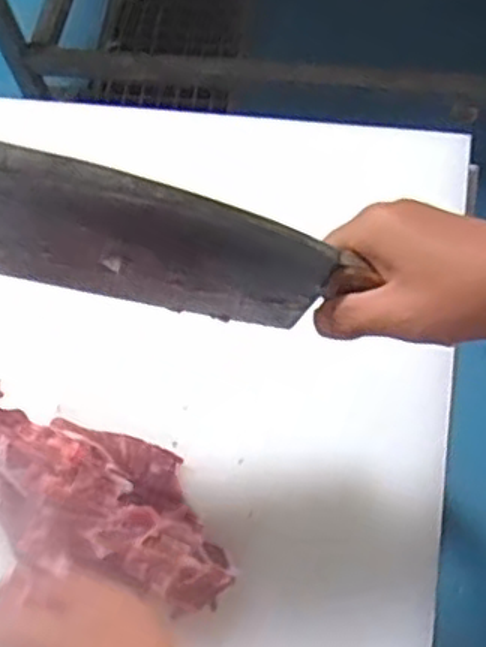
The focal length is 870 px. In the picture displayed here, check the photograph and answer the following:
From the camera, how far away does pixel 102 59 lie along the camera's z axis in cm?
155.8

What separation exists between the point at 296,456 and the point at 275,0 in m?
1.464

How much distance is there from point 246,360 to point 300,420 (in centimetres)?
5.7

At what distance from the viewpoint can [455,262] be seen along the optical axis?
0.440 m

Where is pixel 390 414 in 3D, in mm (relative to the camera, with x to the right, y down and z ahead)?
(103, 64, 608)

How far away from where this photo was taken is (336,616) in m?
0.575

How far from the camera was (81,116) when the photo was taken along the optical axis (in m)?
0.729

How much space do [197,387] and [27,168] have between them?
9.92 inches

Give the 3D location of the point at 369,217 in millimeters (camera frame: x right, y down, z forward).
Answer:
(67, -56, 459)

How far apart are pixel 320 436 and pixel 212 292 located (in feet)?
0.539

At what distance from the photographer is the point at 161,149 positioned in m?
0.730

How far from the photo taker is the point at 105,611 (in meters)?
0.483

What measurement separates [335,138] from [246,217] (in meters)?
0.291

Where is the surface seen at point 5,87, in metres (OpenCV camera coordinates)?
(-0.422, -0.419, 1.544)

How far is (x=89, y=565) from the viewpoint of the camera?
54.5 centimetres

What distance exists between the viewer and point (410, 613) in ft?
1.895

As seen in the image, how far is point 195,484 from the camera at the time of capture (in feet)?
1.974
